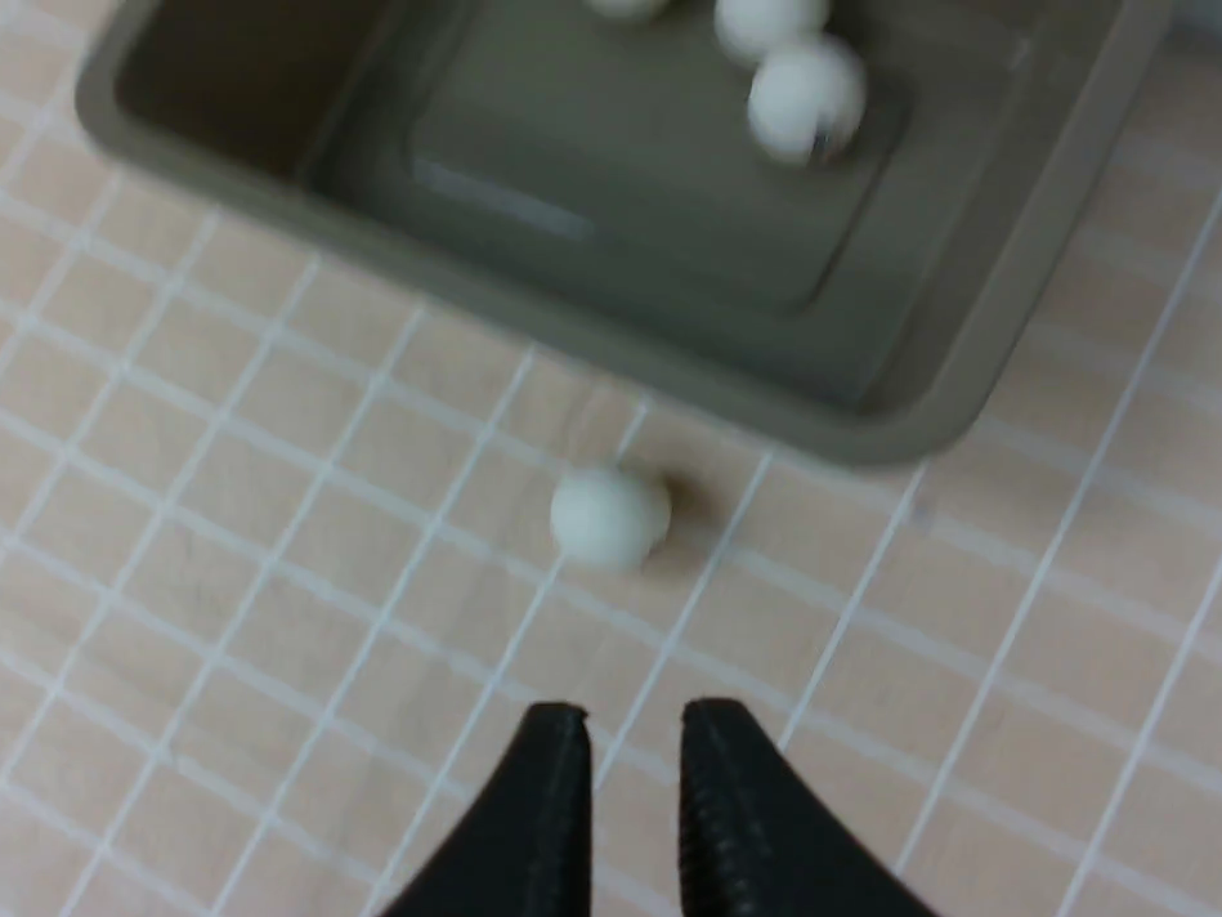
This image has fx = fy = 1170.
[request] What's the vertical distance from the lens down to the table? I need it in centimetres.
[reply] 39.4
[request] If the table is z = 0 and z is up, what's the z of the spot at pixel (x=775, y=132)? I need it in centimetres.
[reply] 1.8
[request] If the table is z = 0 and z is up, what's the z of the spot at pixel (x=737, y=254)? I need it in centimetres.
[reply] 0.0
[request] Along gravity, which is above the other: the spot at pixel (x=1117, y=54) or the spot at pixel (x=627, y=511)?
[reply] spot at pixel (x=1117, y=54)
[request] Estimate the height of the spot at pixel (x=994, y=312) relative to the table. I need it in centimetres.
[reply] 9.0
